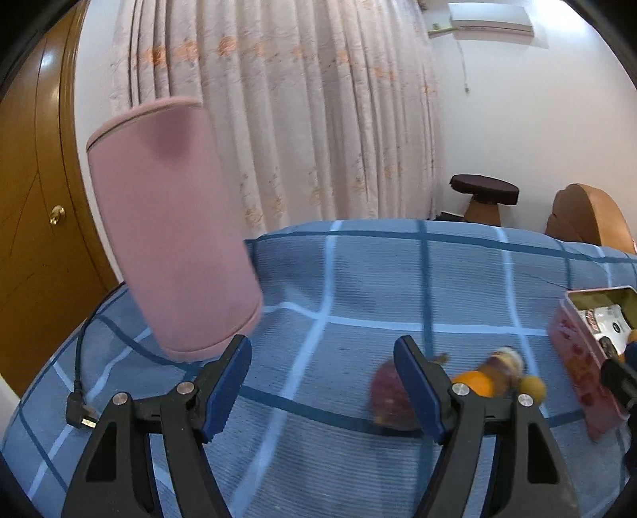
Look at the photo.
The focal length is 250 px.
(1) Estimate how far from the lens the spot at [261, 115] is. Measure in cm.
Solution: Roughly 80.7 centimeters from the viewpoint.
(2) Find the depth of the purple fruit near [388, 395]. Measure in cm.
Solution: It's about 12.4 centimeters away.
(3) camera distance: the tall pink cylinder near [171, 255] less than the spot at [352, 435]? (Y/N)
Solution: N
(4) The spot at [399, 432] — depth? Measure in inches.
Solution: Estimated at 5.3 inches.
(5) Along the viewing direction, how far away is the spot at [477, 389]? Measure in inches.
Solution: Close to 4.8 inches.
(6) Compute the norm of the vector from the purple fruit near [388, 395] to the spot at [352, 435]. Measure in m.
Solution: Approximately 0.046 meters.
